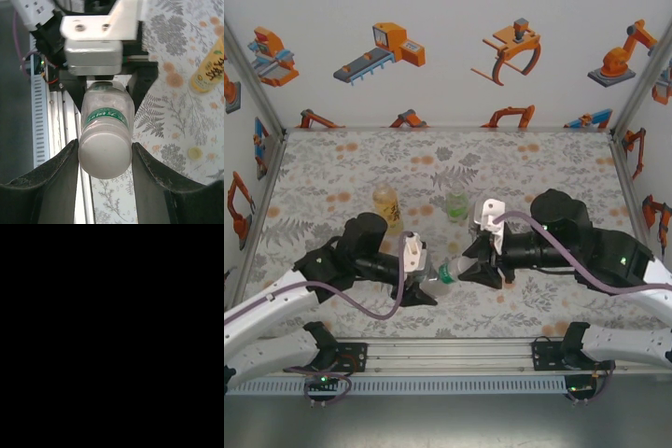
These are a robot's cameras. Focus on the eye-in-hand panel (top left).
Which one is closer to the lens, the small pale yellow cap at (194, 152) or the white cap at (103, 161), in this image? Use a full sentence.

The nearer to the camera, of the small pale yellow cap at (194, 152) and the white cap at (103, 161), is the white cap.

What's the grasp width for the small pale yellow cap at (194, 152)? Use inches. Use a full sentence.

The real width of the small pale yellow cap at (194, 152) is roughly 1.3 in.

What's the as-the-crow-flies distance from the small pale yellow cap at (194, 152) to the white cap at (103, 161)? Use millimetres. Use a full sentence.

The actual distance between the small pale yellow cap at (194, 152) and the white cap at (103, 161) is close to 398 mm.

